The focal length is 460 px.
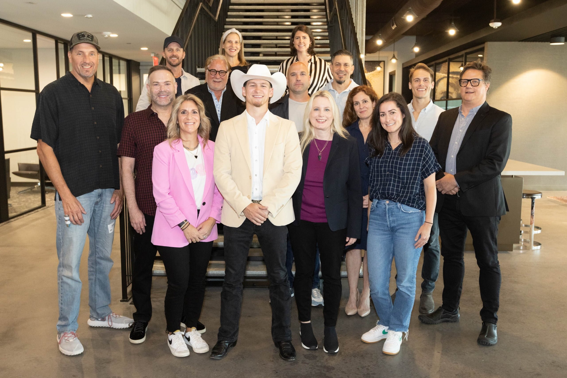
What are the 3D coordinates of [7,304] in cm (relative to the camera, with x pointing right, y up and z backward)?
(-234, -98, -389)

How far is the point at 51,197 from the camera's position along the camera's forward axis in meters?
9.03

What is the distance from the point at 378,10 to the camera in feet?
43.3

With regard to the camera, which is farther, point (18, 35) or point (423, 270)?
point (18, 35)

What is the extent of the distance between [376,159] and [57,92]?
6.98 feet

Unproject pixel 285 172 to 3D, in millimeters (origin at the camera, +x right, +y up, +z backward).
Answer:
(13, 104, -2855)

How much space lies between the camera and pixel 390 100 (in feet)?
9.71

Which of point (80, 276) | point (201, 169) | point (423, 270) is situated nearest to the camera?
point (201, 169)

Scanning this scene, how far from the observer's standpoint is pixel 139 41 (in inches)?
359

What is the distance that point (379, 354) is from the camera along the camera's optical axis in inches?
119

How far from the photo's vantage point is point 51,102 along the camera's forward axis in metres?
2.93

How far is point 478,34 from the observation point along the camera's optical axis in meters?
9.88

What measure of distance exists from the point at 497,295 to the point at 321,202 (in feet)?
4.74

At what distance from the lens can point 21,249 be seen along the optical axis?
18.4 ft

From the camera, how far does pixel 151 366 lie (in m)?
2.87

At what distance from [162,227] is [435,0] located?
7.33m

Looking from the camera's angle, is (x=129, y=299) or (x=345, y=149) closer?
(x=345, y=149)

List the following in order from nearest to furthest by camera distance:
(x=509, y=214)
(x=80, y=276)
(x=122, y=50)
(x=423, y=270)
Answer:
(x=423, y=270)
(x=80, y=276)
(x=509, y=214)
(x=122, y=50)

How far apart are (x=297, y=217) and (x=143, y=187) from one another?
106cm

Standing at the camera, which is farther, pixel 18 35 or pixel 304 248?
pixel 18 35

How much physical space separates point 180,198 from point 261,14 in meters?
5.99

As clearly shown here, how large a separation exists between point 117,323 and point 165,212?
1.14 metres

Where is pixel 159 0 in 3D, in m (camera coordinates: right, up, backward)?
(-2.10, 3.19, -7.77)
